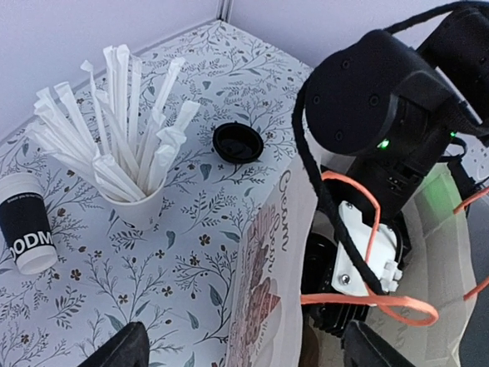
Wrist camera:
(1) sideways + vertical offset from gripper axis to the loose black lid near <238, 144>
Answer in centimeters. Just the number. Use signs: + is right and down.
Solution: -1.5, 4.6
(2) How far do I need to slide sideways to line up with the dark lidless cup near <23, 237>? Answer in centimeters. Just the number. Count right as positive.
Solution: -28.6
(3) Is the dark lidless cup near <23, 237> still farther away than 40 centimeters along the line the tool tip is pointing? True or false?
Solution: False
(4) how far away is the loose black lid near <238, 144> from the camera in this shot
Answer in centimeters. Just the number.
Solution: 50.3
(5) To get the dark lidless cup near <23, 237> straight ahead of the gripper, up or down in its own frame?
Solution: down
